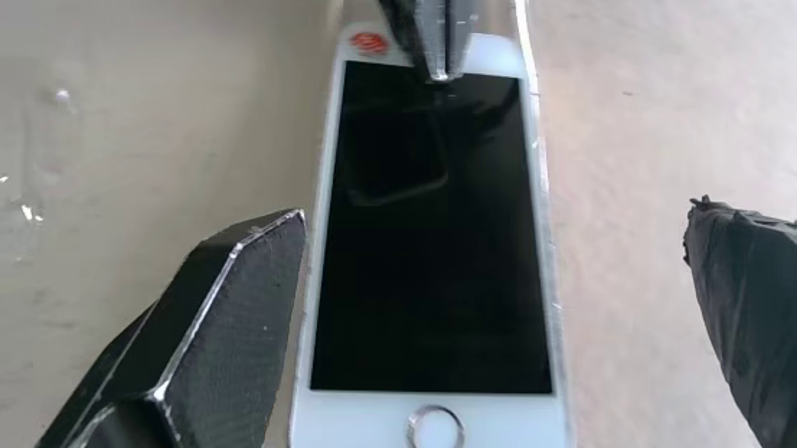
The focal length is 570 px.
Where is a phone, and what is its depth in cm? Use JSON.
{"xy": [430, 383], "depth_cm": 11.2}
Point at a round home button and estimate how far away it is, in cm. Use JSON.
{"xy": [434, 431], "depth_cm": 10.8}
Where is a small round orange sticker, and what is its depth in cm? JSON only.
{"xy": [369, 42], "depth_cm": 15.0}
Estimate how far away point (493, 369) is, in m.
0.116
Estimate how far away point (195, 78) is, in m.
0.156
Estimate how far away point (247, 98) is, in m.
0.155
